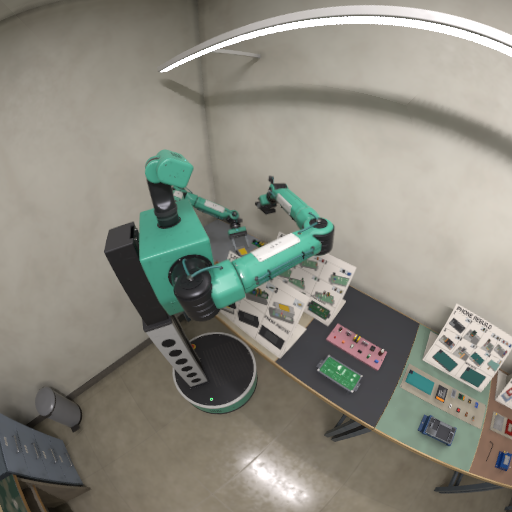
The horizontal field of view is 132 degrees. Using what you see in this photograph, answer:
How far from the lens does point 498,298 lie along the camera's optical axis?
21.06 inches

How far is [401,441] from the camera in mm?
495

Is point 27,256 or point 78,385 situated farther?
point 78,385

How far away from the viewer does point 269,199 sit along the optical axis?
1.005 meters

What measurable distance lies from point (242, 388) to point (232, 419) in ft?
1.085

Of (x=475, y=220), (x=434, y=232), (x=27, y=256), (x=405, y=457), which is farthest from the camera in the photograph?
(x=405, y=457)

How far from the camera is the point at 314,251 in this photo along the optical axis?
635 millimetres

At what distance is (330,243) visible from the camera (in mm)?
649

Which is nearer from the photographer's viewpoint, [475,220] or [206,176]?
[475,220]

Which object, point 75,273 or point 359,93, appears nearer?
point 359,93

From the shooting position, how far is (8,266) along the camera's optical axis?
663mm

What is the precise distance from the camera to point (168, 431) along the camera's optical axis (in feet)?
3.778

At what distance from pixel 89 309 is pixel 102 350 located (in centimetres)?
43.1

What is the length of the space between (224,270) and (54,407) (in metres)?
1.765

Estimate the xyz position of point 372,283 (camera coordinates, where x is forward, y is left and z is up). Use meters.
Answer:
(1.047, -0.608, -0.144)

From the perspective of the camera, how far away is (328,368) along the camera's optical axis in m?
0.772

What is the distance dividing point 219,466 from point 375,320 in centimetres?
134.1

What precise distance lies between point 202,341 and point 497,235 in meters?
1.782

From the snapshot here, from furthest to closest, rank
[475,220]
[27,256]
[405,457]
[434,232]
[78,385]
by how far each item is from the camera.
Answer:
[78,385] > [405,457] > [27,256] > [434,232] > [475,220]

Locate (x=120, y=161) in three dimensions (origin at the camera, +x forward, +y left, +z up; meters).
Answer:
(1.008, 0.759, 0.529)

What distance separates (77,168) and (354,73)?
135.2 cm

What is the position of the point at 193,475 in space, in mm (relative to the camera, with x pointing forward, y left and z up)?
(907, 410, -1438)

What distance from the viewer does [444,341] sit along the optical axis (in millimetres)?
682
